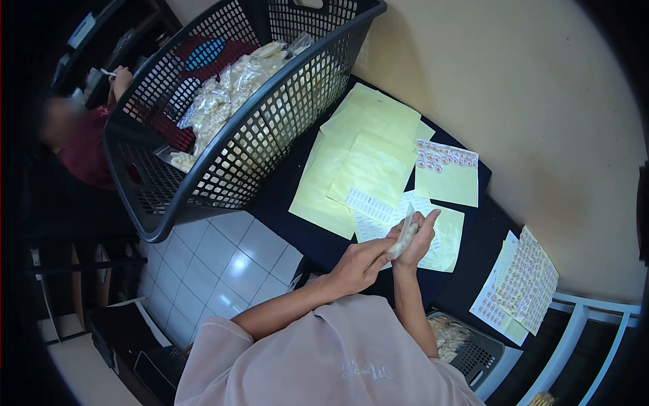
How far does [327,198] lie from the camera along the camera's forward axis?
19.58 inches

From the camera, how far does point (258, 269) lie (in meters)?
1.396

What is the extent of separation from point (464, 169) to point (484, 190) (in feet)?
0.314

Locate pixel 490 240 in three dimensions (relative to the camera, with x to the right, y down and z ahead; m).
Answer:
(0.499, 0.088, 0.533)

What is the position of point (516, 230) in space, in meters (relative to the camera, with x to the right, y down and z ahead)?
(0.682, 0.065, 0.564)

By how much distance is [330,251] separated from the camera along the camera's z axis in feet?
1.662

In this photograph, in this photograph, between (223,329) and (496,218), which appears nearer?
(223,329)

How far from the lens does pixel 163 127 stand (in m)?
0.389

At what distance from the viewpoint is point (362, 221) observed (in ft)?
1.621

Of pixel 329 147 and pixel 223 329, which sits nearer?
pixel 223 329

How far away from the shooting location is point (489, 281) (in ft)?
1.792

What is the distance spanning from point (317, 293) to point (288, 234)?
210 mm

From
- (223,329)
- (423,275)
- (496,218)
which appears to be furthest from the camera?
(496,218)

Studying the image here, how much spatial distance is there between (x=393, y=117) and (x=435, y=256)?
0.392 m

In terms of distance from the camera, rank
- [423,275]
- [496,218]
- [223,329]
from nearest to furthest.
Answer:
[223,329], [423,275], [496,218]

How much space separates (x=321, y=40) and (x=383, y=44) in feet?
0.855

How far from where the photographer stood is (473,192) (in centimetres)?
50.0

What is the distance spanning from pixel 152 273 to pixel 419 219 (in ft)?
7.630

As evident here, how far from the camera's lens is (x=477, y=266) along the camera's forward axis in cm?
51.8

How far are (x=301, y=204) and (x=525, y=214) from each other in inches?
32.03

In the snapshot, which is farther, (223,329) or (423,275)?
(423,275)

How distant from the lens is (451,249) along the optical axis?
48.4 centimetres

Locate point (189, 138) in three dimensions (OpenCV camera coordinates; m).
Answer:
(-0.456, -0.235, 0.499)
